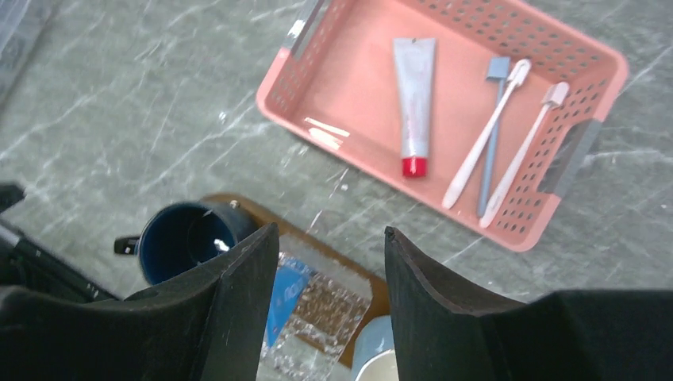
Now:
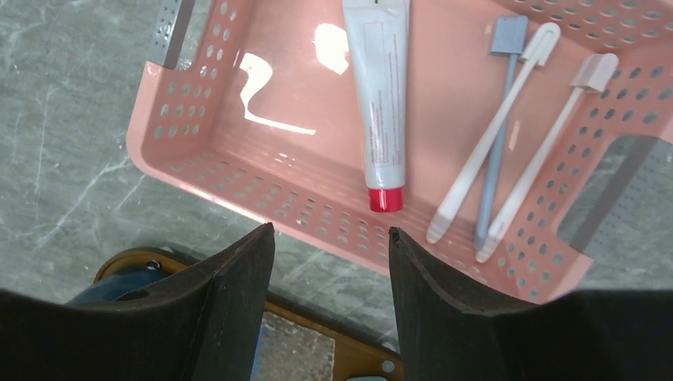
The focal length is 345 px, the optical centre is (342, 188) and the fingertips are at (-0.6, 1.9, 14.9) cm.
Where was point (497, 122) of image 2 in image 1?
[491, 122]
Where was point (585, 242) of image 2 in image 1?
[554, 186]
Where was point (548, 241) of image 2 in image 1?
[531, 196]
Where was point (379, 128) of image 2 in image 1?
[413, 115]
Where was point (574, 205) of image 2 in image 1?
[546, 172]
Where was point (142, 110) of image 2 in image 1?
[271, 78]
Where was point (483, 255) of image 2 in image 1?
[484, 222]
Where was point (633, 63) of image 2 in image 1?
[577, 86]
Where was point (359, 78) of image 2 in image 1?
[401, 84]
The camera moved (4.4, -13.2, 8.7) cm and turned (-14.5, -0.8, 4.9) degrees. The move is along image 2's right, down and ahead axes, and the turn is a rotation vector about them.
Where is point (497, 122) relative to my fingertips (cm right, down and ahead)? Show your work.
In image 1: (491, 122)
Lens distortion: small
Corrected for the turn = (491, 122) rotated by (14.5, 0.8, -4.9) degrees = (500, 9)
Disparity in y = 9 - 122 = -113 px
Pixels from centre = 9 - 188 = -179 px
Depth = (focal length * move down - pixels from centre * move ahead) / disparity = (345 * (-13.2) - (-179) * 8.7) / (-113) = (-4554 - (-1557.3)) / (-113) = -2996.7 / (-113) = 26.5 cm
Right of the camera = (x - centre x) * depth / focal length = (497 - 342) * 26.5 / 345 = 11.9 cm
Down from the camera = (y - centre y) * depth / focal length = (122 - 188) * 26.5 / 345 = -5.1 cm
Offset = (right, down, depth) - fingertips = (11.9, -5.1, 26.5) - (-0.6, 1.9, 14.9) = (12.5, -7.0, 11.6) cm
Would closing now pinch that exact spot? no
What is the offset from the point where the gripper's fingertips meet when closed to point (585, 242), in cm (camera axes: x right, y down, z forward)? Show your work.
In image 1: (554, 186)
Lens distortion: small
Corrected for the turn = (554, 186) rotated by (14.5, 0.8, -4.9) degrees = (565, 77)
Disparity in y = 77 - 242 = -165 px
Pixels from centre = 77 - 188 = -111 px
Depth = (focal length * move down - pixels from centre * move ahead) / disparity = (345 * (-13.2) - (-111) * 8.7) / (-165) = (-4554 - (-965.7)) / (-165) = -3588.3 / (-165) = 21.7 cm
Right of the camera = (x - centre x) * depth / focal length = (585 - 342) * 21.7 / 345 = 15.3 cm
Down from the camera = (y - centre y) * depth / focal length = (242 - 188) * 21.7 / 345 = 3.4 cm
Offset = (right, down, depth) - fingertips = (15.3, 3.4, 21.7) - (-0.6, 1.9, 14.9) = (15.9, 1.5, 6.8) cm
Would closing now pinch that exact spot? no
